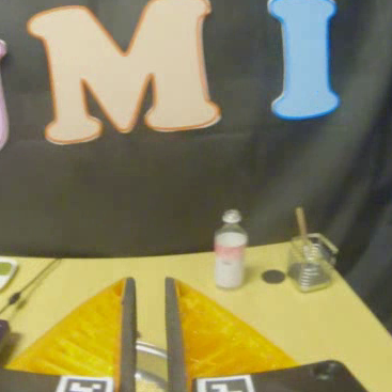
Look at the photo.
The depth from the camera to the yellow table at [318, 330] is 537mm.
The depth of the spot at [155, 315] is 602mm.
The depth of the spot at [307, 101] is 703mm.
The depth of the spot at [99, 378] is 75mm.
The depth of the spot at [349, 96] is 708mm.
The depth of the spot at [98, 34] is 583mm.
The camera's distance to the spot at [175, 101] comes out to 670mm.
